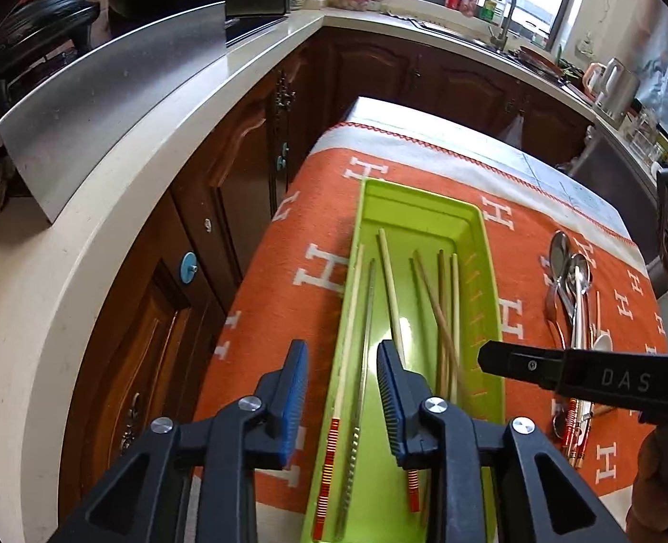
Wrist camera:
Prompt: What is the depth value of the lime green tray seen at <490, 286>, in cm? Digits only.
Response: 21.0

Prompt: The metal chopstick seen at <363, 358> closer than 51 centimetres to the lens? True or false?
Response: True.

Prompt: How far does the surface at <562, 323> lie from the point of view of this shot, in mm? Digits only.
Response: 249

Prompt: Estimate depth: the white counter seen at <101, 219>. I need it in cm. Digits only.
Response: 13.9

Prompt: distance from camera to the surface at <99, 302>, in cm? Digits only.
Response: 14.4

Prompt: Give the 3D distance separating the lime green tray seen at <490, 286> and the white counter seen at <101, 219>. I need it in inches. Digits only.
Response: 11.1

